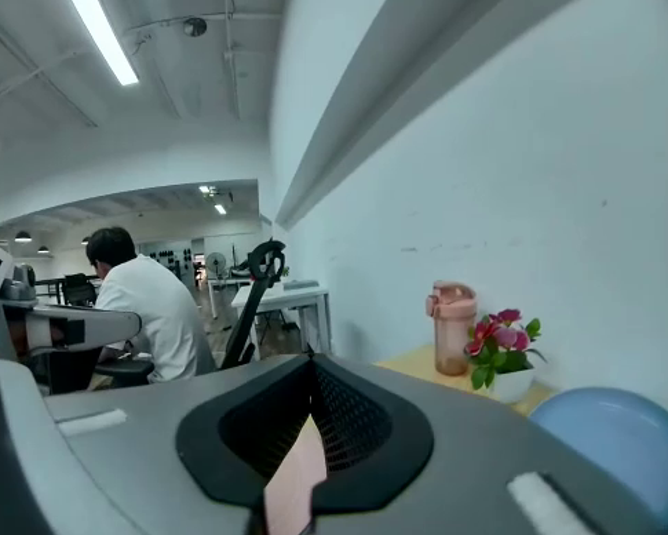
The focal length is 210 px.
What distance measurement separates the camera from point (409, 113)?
18.39 inches

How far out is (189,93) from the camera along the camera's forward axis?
176.2 centimetres

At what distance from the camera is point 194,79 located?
1579 mm

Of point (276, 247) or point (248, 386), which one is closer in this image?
point (248, 386)

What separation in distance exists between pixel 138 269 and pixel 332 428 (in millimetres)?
861

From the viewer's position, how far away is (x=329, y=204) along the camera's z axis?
112.4cm

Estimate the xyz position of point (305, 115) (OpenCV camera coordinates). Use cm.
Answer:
(-12.1, -69.2, 79.7)

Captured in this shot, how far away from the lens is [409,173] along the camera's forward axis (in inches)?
20.69

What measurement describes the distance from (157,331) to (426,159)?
98.9 cm

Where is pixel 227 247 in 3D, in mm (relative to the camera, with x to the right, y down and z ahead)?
(-2220, -402, 3990)

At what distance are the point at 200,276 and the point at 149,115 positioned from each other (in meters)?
3.058

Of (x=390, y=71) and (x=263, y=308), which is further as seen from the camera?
(x=263, y=308)

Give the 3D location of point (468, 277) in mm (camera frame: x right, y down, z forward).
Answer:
(289, 25, 408)

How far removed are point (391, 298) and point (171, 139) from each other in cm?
332.3

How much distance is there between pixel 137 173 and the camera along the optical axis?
188.3 cm

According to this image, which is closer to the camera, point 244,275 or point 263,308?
point 263,308

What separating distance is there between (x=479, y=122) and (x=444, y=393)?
18.61 inches

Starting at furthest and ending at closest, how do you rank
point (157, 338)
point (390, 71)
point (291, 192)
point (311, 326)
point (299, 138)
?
point (311, 326), point (291, 192), point (299, 138), point (157, 338), point (390, 71)

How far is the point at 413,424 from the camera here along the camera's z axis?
5.5 centimetres

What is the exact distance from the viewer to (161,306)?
1.939 ft

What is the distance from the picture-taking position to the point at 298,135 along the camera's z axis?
3.180 feet

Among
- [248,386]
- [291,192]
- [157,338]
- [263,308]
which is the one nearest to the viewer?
[248,386]

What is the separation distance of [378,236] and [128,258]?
99.2 cm
